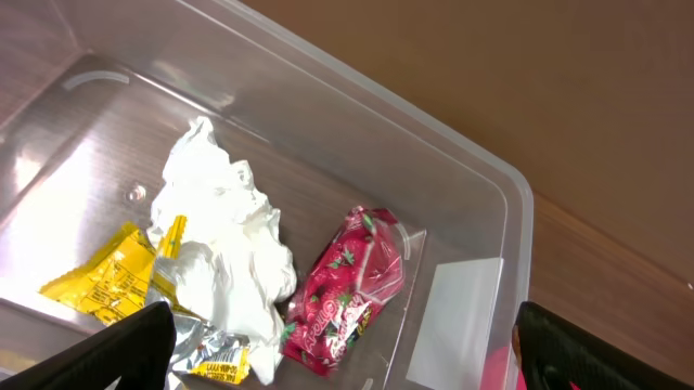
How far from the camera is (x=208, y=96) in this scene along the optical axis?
245mm

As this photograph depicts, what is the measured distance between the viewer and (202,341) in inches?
7.52

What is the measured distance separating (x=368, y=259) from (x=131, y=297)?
0.14 meters

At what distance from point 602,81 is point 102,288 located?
334 millimetres

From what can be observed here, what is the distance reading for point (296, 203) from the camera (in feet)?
0.85

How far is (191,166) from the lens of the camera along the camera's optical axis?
20.6 centimetres

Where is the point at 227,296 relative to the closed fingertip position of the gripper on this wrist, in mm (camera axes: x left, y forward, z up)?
(62, 90, -19)

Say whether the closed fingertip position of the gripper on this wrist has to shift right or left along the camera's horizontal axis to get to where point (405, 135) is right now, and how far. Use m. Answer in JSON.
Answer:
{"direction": "right", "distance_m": 0.035}

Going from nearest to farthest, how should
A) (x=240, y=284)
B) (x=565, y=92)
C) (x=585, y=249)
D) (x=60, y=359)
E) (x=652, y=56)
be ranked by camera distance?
1. (x=60, y=359)
2. (x=240, y=284)
3. (x=652, y=56)
4. (x=565, y=92)
5. (x=585, y=249)

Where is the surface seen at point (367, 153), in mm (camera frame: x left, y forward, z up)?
(-13, 235, 29)

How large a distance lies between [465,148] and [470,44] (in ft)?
0.30

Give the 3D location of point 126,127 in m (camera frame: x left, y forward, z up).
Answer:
(0.150, 0.237, 0.047)

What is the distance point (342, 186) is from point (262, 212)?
3.15 inches

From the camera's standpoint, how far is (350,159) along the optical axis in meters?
0.25

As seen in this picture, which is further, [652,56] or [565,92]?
[565,92]

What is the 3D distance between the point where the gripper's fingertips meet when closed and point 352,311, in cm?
12.8

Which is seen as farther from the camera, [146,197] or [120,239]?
[146,197]

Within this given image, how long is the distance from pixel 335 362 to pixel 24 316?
0.17m

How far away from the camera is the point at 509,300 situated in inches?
7.14

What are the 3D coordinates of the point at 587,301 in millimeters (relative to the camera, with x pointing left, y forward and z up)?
(-229, 332, -101)

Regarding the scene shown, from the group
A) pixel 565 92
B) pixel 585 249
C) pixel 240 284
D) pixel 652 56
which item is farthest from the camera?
pixel 585 249

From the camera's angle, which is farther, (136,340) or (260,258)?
(260,258)

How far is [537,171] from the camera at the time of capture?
1.105ft

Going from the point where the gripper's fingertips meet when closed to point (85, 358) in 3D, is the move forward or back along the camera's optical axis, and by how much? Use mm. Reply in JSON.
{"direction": "back", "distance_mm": 31}

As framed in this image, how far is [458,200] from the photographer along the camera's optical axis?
23.9 centimetres

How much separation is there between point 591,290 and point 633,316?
0.06 m

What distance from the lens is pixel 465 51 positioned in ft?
0.83
